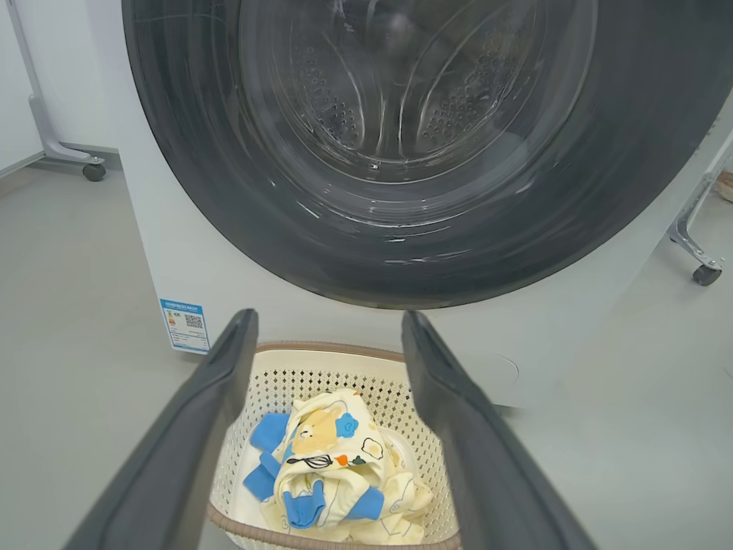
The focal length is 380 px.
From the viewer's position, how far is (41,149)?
0.986 meters

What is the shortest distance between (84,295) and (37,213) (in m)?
0.420

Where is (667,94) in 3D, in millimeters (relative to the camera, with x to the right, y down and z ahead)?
(226, -136, 293)

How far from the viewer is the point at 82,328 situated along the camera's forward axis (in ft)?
1.995

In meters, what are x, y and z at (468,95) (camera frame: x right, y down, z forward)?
(0.095, -0.168, 0.357)

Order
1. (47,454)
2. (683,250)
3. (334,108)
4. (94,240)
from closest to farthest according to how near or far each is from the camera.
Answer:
(334,108)
(47,454)
(94,240)
(683,250)

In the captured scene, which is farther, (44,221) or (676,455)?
(44,221)

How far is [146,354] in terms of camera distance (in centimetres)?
58.7

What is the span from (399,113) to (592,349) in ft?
2.033

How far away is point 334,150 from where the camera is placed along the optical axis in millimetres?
394

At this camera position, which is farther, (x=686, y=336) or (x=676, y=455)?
(x=686, y=336)

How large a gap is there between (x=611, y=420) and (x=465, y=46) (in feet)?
1.967

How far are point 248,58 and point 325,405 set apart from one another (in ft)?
1.292

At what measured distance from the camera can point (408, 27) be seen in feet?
1.059

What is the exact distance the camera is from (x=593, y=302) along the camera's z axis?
453mm

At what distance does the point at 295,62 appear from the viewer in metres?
0.338

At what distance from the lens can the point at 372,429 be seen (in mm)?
429
